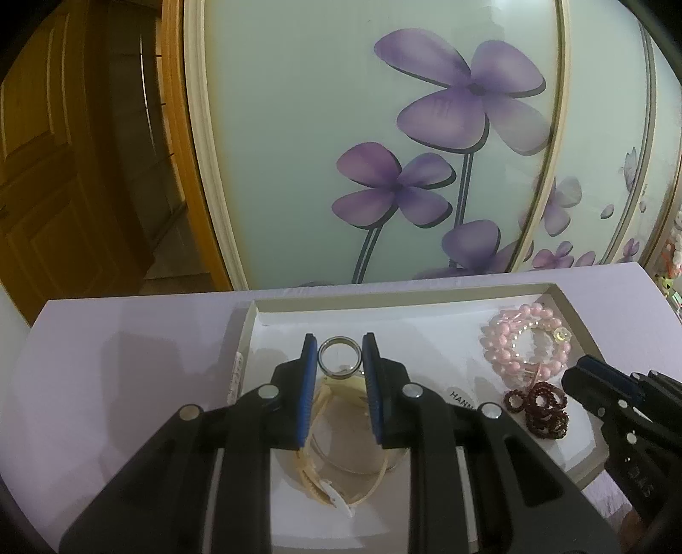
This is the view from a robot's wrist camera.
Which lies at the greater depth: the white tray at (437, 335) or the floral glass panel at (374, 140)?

the floral glass panel

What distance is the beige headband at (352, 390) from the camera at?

0.132 m

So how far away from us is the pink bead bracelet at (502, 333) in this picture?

0.184 m

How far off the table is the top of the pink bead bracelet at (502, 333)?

0.015 m

